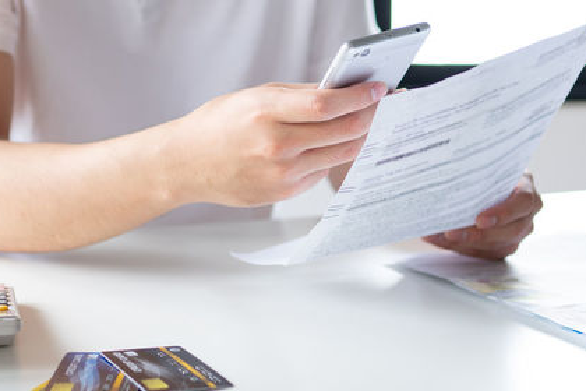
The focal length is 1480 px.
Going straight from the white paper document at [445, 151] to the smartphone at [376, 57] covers 14.0 centimetres.
